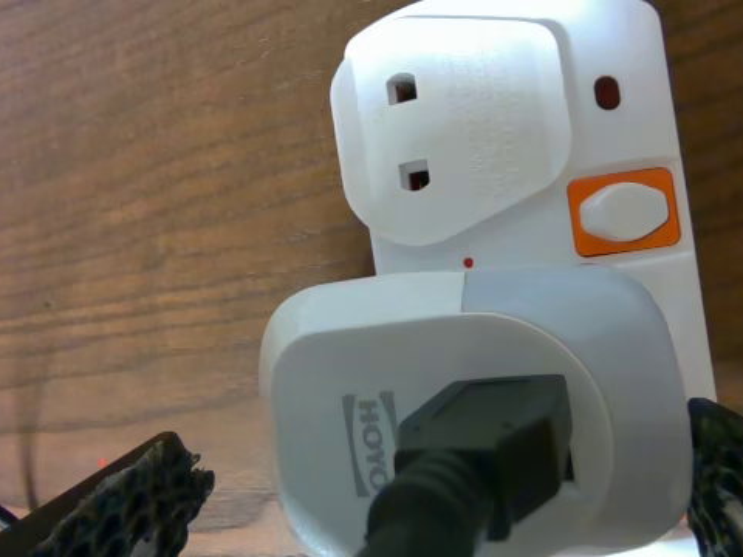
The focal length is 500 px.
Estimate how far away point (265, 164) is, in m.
0.14
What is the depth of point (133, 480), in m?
0.08
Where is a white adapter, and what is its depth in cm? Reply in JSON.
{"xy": [506, 129], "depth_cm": 9.9}
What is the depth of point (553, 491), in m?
0.05
